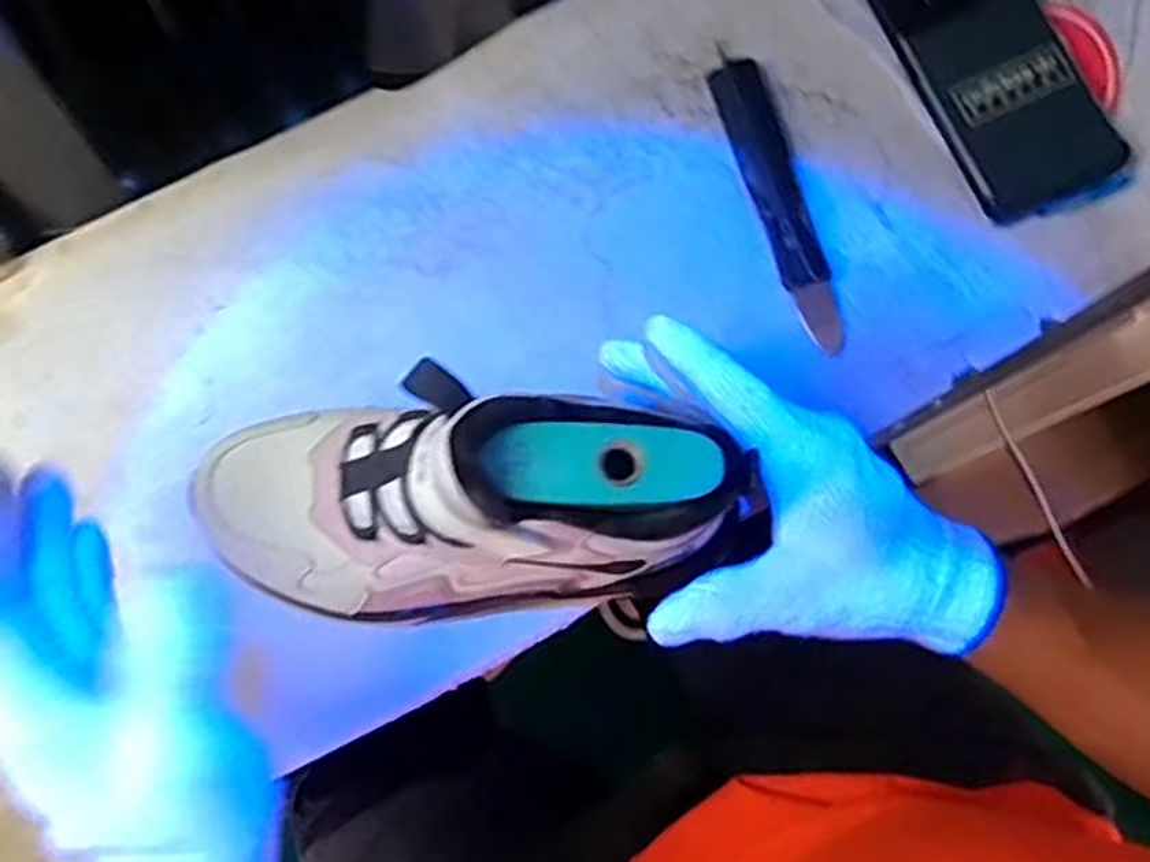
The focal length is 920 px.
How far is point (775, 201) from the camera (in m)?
0.48
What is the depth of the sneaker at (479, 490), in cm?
37.4
